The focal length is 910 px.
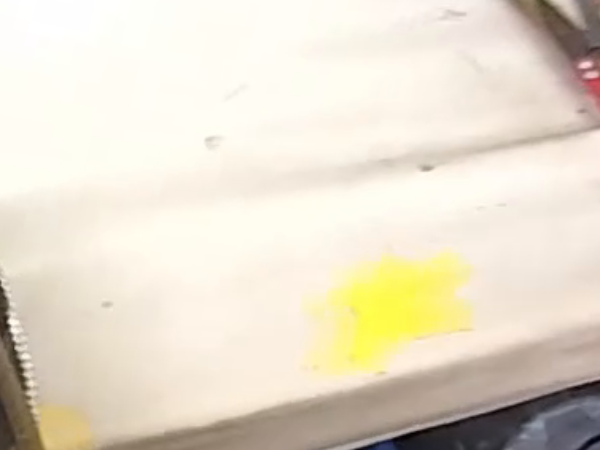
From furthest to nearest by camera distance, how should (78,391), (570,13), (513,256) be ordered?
(570,13)
(513,256)
(78,391)

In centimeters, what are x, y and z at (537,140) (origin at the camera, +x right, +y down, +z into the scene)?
(9.5, -3.5, 38.3)

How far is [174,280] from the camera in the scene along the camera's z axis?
34.2cm

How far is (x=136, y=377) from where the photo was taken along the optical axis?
0.327 m

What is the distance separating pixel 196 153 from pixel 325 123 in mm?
56

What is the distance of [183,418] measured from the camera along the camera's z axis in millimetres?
323

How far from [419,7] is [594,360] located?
16.9 centimetres

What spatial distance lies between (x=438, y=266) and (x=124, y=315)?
0.120 meters

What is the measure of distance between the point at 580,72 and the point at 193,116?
16.1cm

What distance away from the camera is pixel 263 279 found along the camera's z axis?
345 millimetres

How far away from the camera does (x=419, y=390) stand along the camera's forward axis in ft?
1.138

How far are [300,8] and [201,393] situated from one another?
0.603ft

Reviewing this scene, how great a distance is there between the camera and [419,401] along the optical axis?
352mm

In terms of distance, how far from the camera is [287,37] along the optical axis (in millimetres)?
407

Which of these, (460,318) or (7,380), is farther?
(460,318)

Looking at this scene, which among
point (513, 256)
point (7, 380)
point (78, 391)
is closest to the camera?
point (7, 380)

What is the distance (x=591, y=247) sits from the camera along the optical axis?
1.202 feet

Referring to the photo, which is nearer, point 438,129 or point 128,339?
point 128,339

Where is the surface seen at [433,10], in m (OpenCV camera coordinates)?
(0.060, -0.097, 0.418)

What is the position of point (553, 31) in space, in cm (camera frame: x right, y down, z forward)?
(10.6, -8.3, 40.0)

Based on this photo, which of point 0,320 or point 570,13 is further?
point 570,13

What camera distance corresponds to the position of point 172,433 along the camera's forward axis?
322 mm

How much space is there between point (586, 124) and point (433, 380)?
0.411 ft
